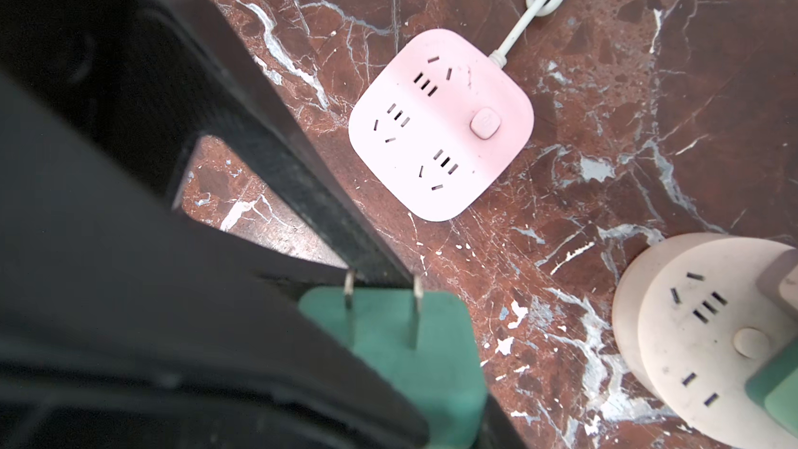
hey, is the gripper to the right of the round beige power strip at (699, 328) right now? Answer in JSON. -> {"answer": false}
With the round beige power strip at (699, 328) as the goal, is the required motion of the green two-pronged plug to the left or to the right in the image? Answer in JSON. -> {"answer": "right"}
Find the round beige power strip at (699, 328) in the image. Is the pink square power strip at (441, 116) to the right or left of it? Answer in JSON. -> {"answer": "left"}
Answer farther or closer: relative to the camera, which way must the pink square power strip at (441, 116) move to reach the green two-pronged plug? Answer in JSON. -> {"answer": "closer"}
After the gripper moves 2.7 centimeters in its pointing direction, are the fingertips short of the point level with the round beige power strip at (699, 328)? Answer in JSON. -> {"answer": true}
